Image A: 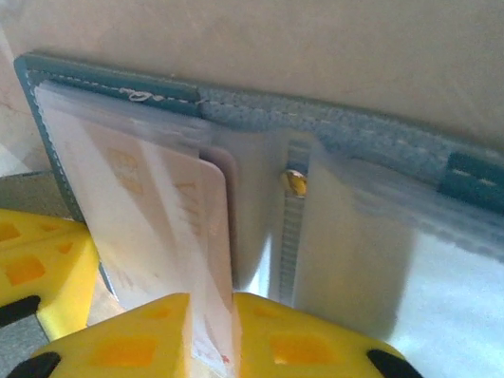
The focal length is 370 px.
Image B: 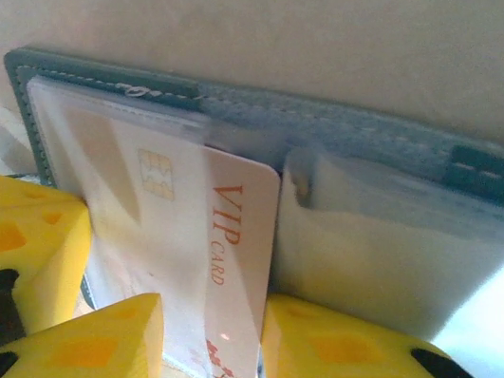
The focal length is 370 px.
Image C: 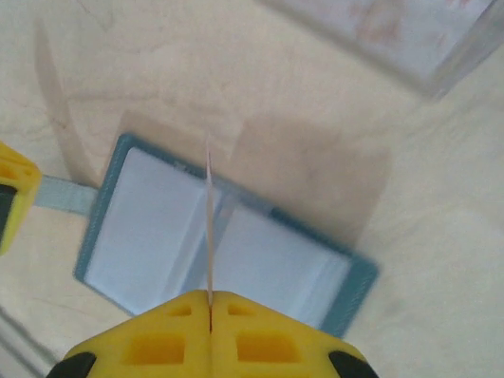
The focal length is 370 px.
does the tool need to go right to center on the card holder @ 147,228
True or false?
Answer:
False
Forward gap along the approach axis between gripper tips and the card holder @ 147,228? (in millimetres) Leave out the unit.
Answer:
112
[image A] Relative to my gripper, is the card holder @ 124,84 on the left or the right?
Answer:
left
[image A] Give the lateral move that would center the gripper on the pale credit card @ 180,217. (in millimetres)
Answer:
7 left
